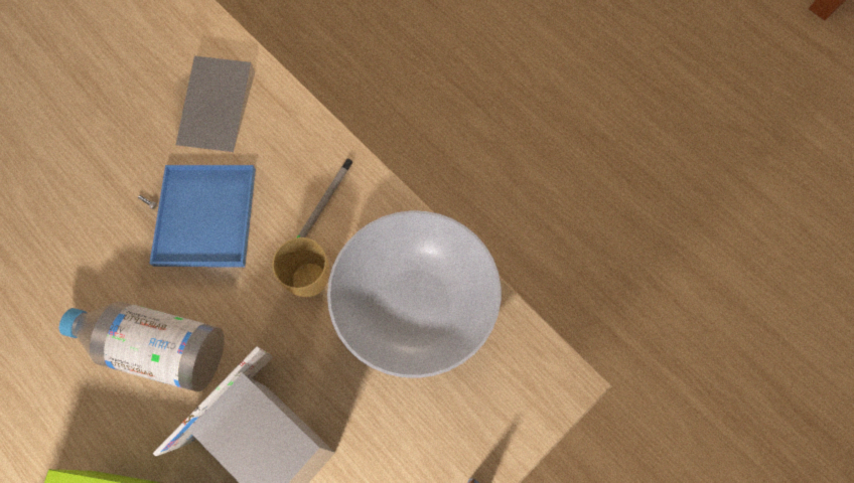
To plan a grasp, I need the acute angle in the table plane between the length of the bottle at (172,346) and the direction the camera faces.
74°
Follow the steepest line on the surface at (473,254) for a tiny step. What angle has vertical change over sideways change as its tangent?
59°
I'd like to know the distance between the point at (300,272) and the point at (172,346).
16 cm
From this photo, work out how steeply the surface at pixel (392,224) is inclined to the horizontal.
63°
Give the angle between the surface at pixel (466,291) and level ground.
38°
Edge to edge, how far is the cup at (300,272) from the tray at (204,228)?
5 cm
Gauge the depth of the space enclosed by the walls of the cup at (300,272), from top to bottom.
6 cm
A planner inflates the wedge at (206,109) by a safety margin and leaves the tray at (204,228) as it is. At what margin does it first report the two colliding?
2 cm
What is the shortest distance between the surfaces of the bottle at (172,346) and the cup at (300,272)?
8 cm
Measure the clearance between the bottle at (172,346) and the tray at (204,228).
6 cm
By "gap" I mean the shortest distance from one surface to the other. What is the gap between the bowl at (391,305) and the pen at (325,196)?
7 cm
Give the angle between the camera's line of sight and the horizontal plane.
70°
